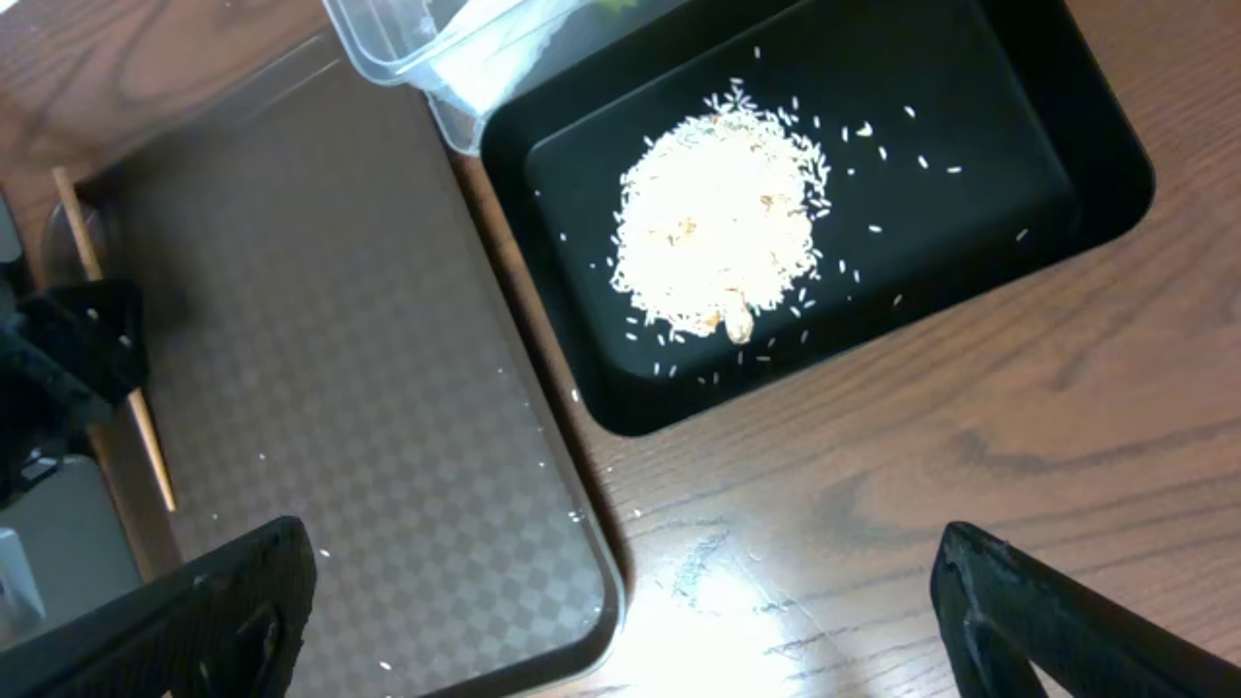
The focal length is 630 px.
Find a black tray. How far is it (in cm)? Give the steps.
Pixel: (984, 61)
Opposite edges: (534, 274), (1083, 44)
Span in the image = √((1083 - 534)² + (274 - 44)²) = 595 px
True span ≈ 27.7 cm
Distance = focal length × true span / span in the image = 630 × 27.7 / 595 = 29.3 cm
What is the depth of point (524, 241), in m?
0.345
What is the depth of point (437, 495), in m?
0.379
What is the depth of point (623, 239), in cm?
35.1
